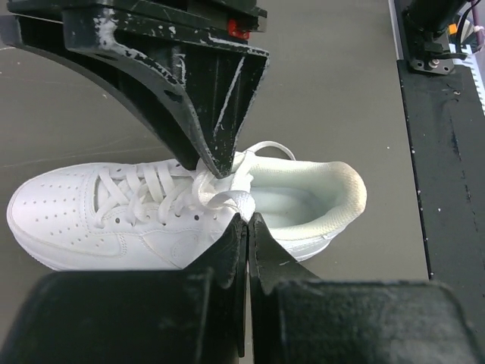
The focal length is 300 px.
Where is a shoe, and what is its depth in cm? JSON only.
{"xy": [93, 216], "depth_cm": 22.0}
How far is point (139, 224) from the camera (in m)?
0.214
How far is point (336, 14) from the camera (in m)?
0.446
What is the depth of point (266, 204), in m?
0.278
